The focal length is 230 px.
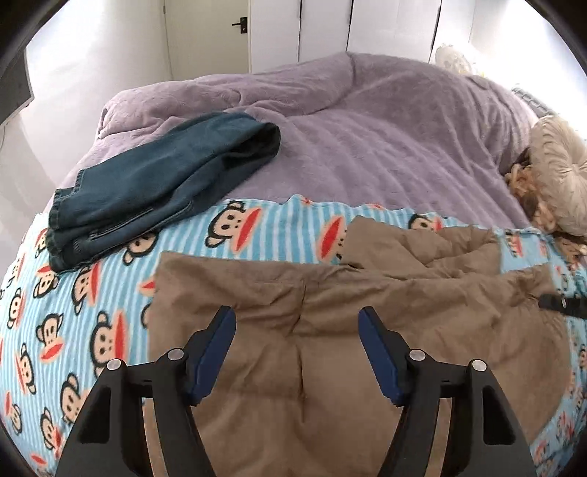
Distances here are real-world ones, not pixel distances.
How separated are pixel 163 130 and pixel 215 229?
1.199 feet

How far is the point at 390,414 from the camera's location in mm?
126

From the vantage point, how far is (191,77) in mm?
1688

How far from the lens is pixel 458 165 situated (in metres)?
0.447

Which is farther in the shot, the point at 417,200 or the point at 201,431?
the point at 417,200

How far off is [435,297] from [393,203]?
19.9cm

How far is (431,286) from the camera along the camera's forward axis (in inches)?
7.35

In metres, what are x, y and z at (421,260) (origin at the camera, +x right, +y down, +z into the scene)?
(0.137, 0.011, 0.217)

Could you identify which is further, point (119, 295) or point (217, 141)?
point (217, 141)

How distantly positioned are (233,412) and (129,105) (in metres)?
0.724

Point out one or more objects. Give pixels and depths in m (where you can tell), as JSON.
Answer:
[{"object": "blue-striped monkey-print blanket", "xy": [91, 323]}, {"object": "puffy tan quilted jacket", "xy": [330, 330], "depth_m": 0.171}]

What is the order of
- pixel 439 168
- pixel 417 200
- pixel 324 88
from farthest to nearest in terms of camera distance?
pixel 324 88 > pixel 439 168 > pixel 417 200

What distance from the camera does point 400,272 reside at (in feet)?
0.643

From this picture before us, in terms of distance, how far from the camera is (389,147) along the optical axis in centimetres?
44.8

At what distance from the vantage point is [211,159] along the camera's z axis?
1.013ft

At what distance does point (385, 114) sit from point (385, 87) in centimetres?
9.4

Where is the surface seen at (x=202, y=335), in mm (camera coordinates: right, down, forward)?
(-36, 34, 80)

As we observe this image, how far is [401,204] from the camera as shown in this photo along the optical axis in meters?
0.338
